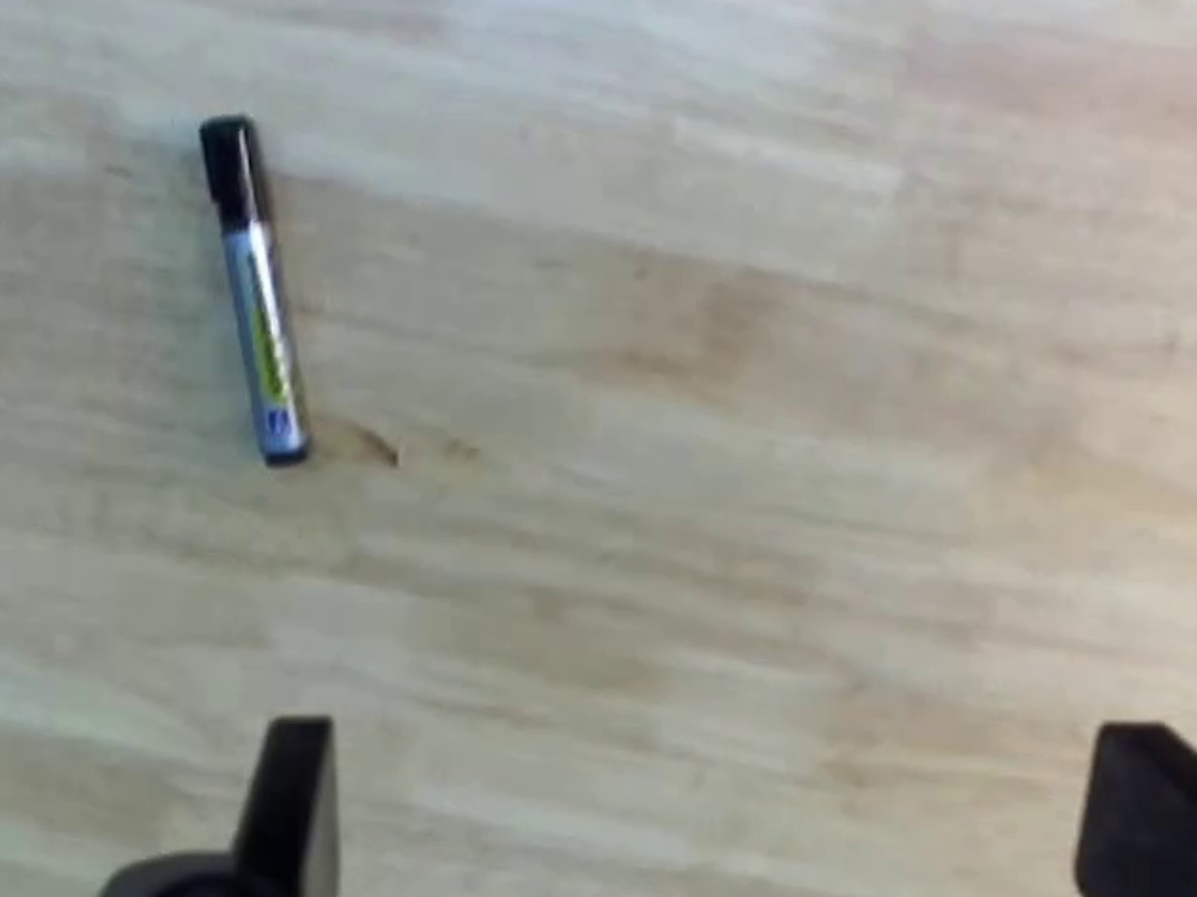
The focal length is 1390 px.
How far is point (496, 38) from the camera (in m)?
0.487
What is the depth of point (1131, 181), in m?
0.487
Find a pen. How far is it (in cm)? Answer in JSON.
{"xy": [227, 137], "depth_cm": 49.3}
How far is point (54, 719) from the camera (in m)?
0.603
